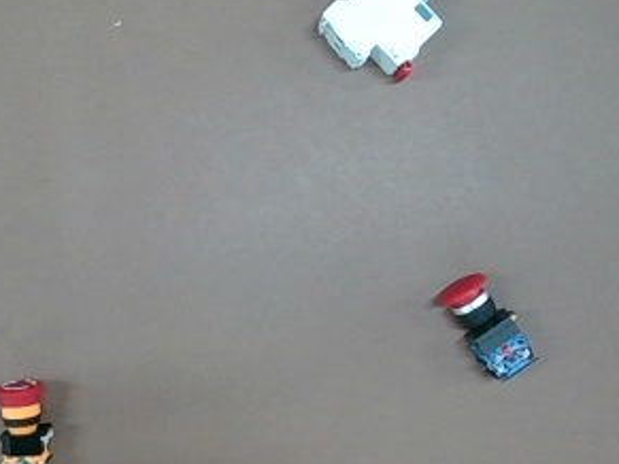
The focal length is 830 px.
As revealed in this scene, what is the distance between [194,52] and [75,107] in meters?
0.10

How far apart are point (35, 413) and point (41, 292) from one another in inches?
3.72

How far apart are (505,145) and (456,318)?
13.7 centimetres

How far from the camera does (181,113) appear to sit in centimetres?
63.7

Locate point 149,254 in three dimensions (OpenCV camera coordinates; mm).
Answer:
(-124, 17, 631)

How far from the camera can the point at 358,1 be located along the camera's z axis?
618 millimetres

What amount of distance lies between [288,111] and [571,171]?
0.728 feet

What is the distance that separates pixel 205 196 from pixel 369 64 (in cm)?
16.0

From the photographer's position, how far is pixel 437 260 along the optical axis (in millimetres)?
653

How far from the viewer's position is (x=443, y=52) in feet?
2.16

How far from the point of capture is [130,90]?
0.63 metres

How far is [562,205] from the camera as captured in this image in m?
0.66

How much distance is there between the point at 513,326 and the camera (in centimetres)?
62.8

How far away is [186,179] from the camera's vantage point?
25.03 inches

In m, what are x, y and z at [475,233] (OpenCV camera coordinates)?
(0.126, 0.002, 0.657)

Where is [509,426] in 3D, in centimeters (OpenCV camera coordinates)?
(15.6, 15.4, 65.5)

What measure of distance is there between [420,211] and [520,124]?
0.10 meters

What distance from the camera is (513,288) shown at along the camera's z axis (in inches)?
25.93
